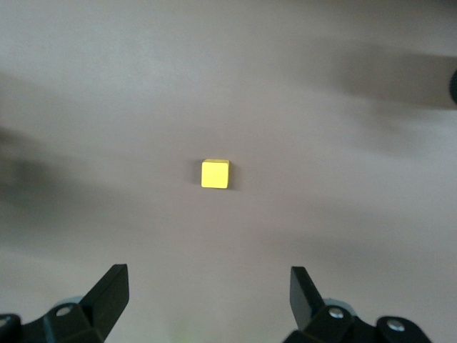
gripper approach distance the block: 37.1 centimeters
